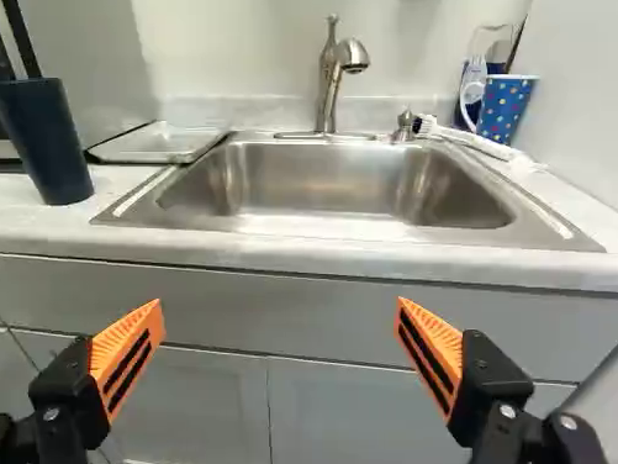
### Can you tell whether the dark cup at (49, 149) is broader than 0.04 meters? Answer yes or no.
Yes.

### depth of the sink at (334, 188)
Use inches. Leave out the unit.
30.1

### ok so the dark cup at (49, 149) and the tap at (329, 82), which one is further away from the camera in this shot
tap

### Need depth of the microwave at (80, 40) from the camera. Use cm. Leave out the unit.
54.8

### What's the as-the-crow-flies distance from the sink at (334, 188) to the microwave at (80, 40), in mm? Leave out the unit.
615

